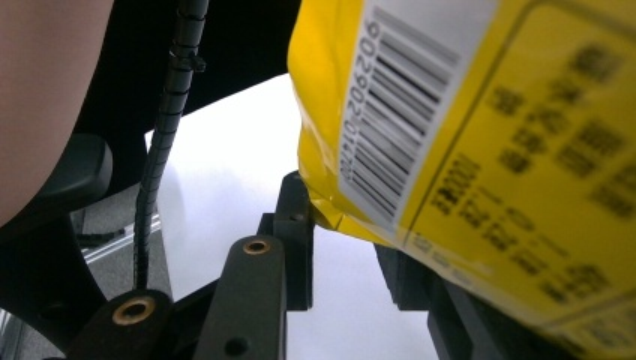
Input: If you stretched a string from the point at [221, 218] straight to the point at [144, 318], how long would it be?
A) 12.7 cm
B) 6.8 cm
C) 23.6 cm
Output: C
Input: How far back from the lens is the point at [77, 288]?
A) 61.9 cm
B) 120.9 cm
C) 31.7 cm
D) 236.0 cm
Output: C
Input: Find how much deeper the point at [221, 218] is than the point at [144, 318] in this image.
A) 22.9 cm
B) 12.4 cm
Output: A
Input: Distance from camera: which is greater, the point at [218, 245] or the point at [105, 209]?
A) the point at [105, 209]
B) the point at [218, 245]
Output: A
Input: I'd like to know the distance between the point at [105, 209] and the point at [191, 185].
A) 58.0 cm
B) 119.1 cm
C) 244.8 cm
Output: B
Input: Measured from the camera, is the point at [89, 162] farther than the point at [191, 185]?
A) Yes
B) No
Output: B
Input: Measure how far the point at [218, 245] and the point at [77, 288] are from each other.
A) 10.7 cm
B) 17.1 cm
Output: B
